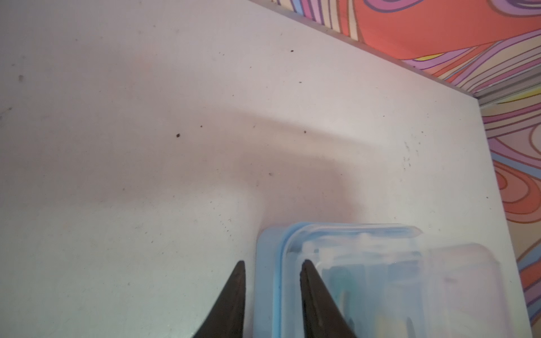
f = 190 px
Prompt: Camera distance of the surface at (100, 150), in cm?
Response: About 16.4 cm from the camera.

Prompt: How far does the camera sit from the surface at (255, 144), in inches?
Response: That's 8.7 in.

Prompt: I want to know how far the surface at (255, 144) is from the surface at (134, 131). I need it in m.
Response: It comes to 0.118 m.

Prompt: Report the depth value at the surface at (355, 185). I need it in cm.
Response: Approximately 26.6 cm.

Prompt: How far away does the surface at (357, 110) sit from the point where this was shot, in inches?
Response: Its depth is about 11.8 in.

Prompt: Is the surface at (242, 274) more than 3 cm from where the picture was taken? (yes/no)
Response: yes

